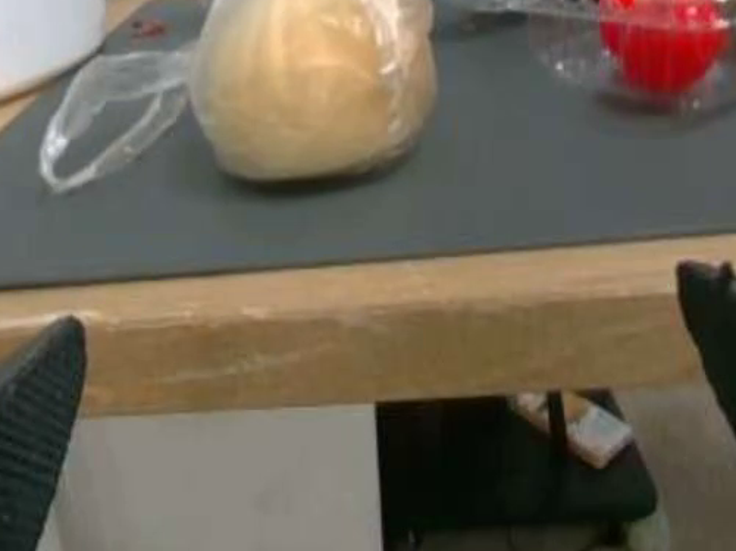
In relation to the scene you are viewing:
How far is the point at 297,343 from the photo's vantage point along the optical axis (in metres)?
0.18

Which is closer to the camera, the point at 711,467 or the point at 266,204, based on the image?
the point at 266,204

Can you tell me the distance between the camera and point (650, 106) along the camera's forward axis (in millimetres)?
271

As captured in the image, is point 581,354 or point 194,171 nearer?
point 581,354

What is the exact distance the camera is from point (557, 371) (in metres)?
0.18

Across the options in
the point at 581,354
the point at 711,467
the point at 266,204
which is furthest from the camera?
the point at 711,467

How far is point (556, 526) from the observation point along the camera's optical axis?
4.013 ft

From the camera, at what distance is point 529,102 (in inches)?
11.22

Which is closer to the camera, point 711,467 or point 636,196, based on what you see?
point 636,196

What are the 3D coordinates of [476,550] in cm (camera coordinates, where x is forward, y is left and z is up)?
(118.6, -17.5, -33.6)

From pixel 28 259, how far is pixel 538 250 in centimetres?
14.9

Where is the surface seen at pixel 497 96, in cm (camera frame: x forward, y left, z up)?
(29.4, -5.2, 5.5)

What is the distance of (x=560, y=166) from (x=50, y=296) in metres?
0.16

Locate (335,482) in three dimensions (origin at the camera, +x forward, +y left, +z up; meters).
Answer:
(1.054, 0.049, -0.229)

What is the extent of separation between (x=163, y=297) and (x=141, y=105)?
0.458ft

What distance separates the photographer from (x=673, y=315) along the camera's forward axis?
178 millimetres

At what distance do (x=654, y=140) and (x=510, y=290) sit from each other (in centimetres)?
9.7

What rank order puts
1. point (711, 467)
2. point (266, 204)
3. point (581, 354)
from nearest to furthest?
point (581, 354) → point (266, 204) → point (711, 467)

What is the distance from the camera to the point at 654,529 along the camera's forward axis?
115.4cm

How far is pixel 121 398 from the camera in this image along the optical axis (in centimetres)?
18.7

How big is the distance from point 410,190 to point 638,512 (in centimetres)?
104.4

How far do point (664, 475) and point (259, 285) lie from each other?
1.29 metres

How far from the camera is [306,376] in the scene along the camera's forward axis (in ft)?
0.61
